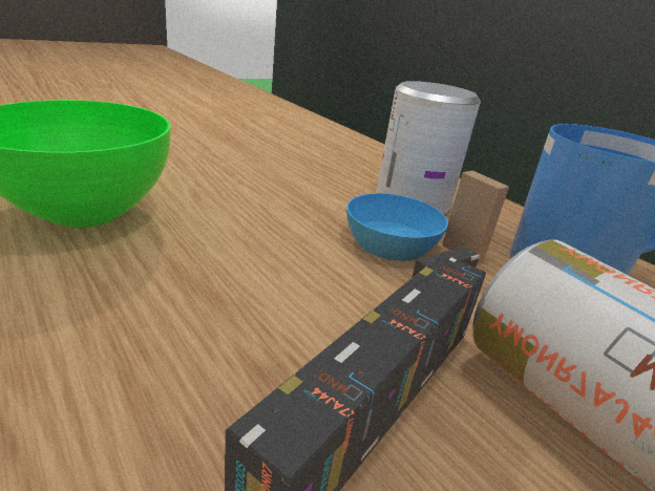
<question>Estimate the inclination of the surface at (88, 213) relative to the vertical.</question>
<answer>41°.</answer>
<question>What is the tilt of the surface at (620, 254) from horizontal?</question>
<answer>88°.</answer>
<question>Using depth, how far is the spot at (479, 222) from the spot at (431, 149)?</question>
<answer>82 millimeters.</answer>
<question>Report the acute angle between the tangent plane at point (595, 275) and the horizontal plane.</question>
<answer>10°.</answer>
